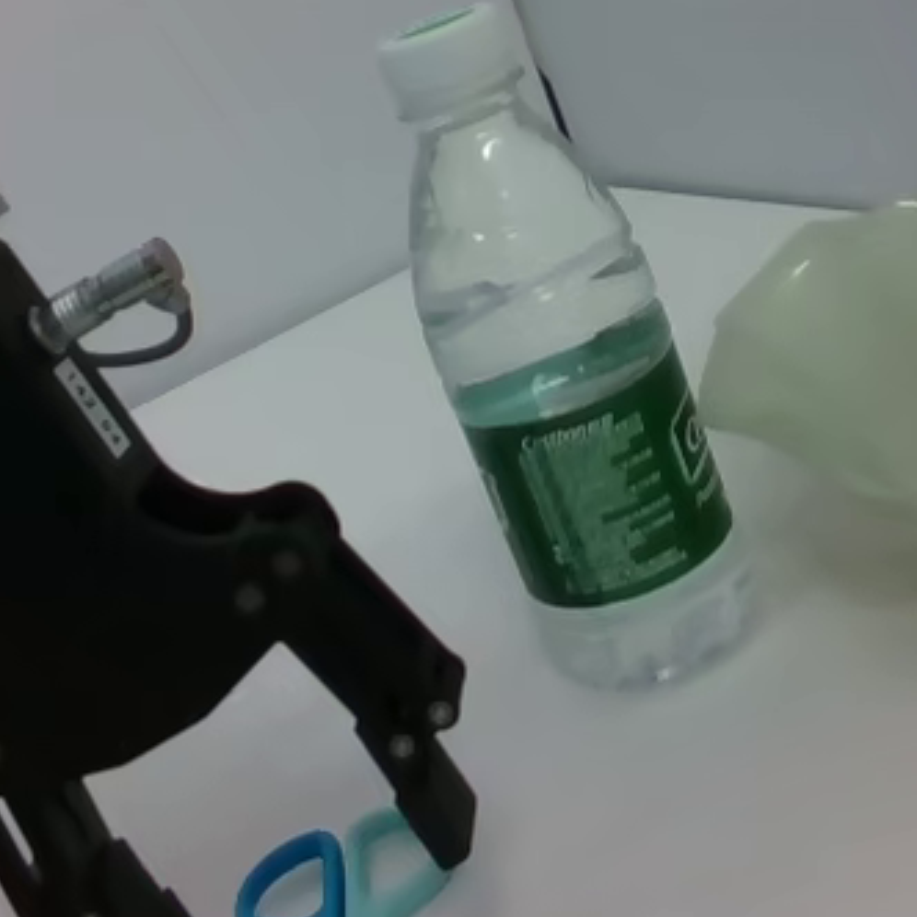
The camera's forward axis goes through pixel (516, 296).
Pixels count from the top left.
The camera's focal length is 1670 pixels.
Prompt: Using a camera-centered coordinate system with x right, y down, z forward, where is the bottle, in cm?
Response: (0.6, 0.6, 40.4)

